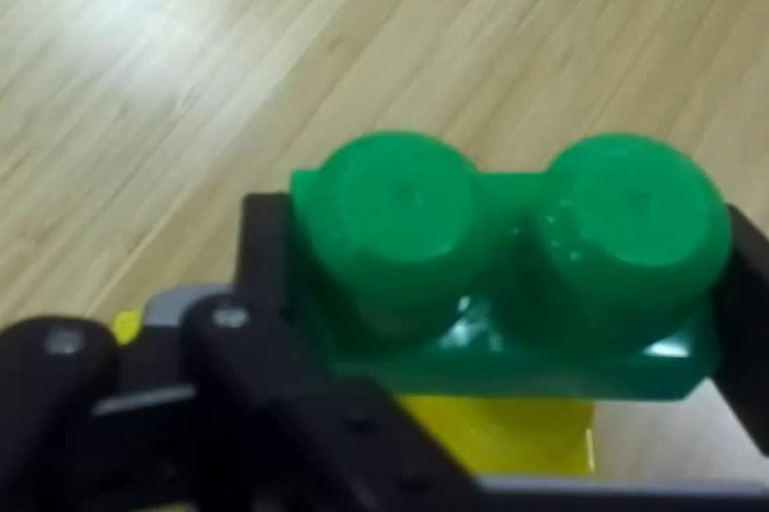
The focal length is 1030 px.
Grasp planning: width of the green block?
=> Around 32 mm
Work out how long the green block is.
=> Around 56 mm
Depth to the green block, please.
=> Around 146 mm
